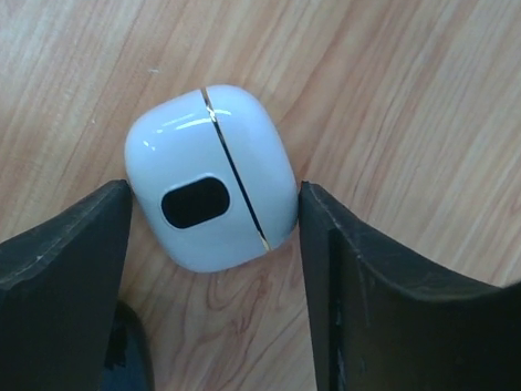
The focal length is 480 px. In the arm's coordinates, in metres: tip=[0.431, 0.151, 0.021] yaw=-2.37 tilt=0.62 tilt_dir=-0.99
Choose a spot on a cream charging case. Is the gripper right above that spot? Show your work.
Cream charging case: at (207, 165)
Where the gripper would land: (208, 197)
Offset right in the image ≈ -0.002 m
Offset up in the image ≈ 0.017 m
Image right, in the arm's axes = (cos(yaw), sin(yaw)) = (cos(-2.37), sin(-2.37)) = (-0.717, -0.697)
Image up, in the arm's axes = (-sin(yaw), cos(yaw)) = (0.697, -0.717)
Move = offset right × image right + offset up × image up = -0.002 × (-0.717, -0.697) + 0.017 × (0.697, -0.717) = (0.013, -0.011) m
Target = tip + move = (0.431, 0.151) + (0.013, -0.011) = (0.444, 0.140) m
Distance to move = √(0.013² + (-0.011)²) = 0.017 m
Lined up (within 0.02 m)? 0.017 < 0.02, so yes
